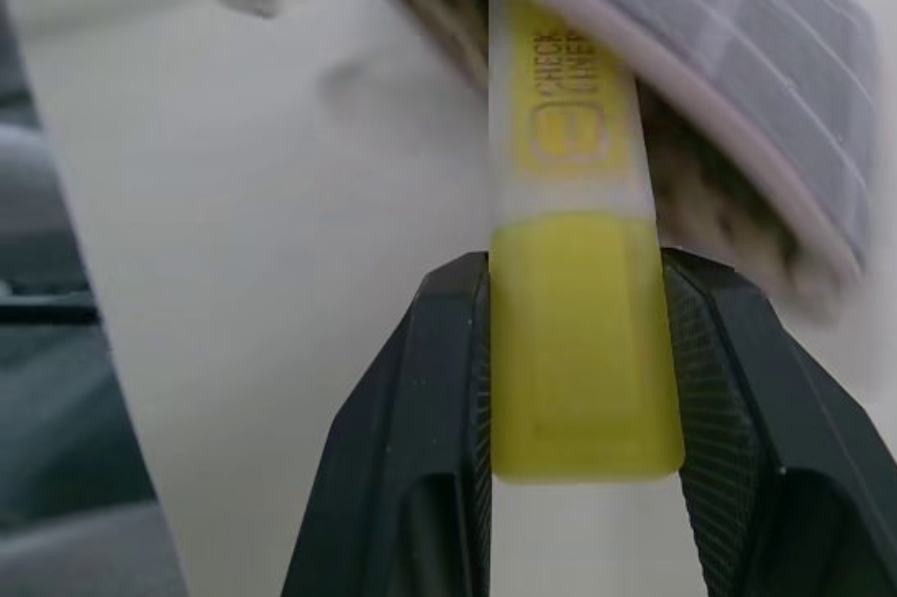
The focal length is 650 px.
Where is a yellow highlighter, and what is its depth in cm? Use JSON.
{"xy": [574, 269], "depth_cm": 8.7}
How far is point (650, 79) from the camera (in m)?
0.113
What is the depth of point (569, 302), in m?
0.084
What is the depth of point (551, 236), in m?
0.090
